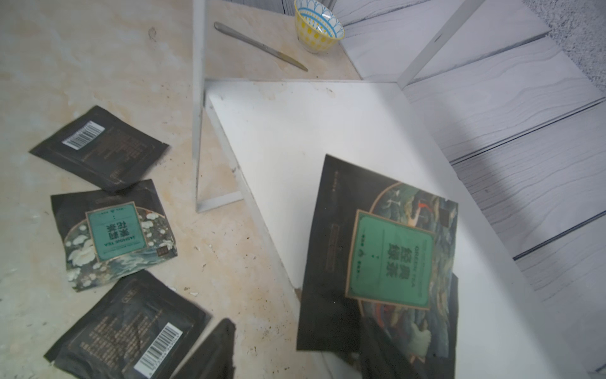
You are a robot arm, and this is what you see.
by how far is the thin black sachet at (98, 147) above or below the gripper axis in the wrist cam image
Up 3.5 centimetres
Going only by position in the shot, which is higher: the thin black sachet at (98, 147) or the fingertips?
The thin black sachet at (98, 147)
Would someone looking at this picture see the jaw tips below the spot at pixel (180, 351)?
No
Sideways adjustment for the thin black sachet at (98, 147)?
Left 21.7 centimetres
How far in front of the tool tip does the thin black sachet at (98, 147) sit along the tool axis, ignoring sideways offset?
16.4 centimetres
